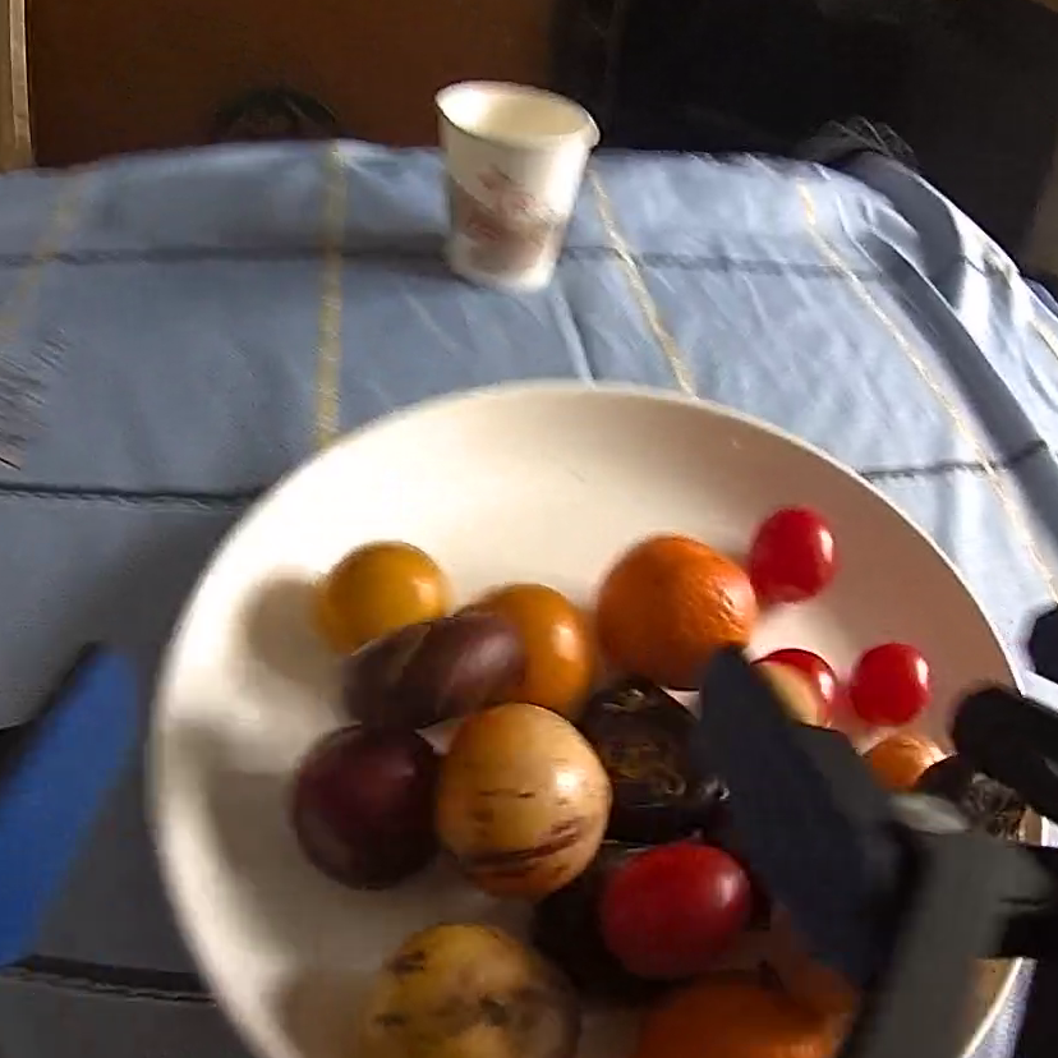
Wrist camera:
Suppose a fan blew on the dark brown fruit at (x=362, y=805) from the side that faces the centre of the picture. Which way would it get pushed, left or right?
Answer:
Left
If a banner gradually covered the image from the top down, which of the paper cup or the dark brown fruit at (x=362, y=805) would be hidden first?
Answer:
The paper cup
